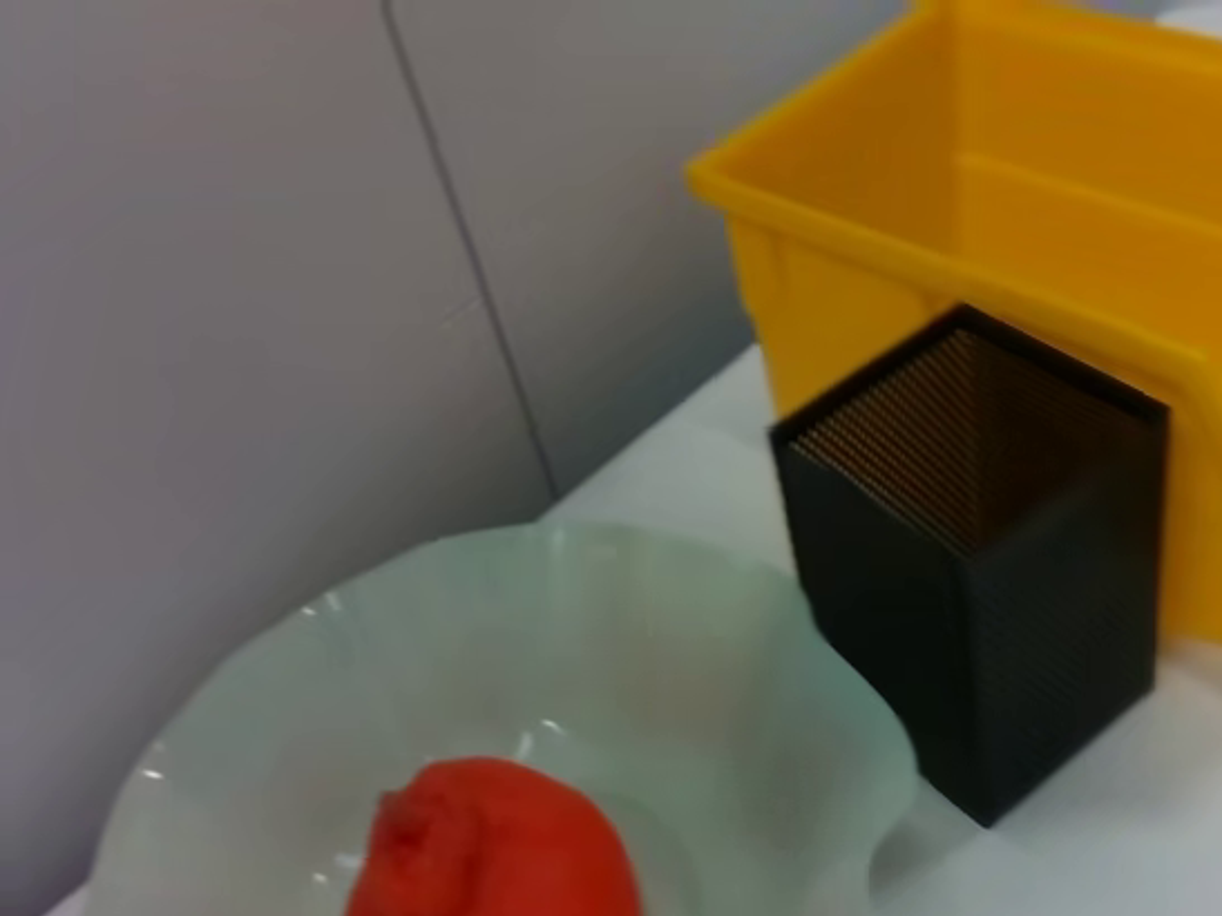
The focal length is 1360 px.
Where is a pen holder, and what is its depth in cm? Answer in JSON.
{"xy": [984, 581], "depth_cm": 31.7}
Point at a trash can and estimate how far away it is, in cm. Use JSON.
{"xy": [1118, 224], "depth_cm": 48.6}
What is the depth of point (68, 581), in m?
0.432
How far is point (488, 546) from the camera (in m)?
0.420
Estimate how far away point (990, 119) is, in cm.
50.4
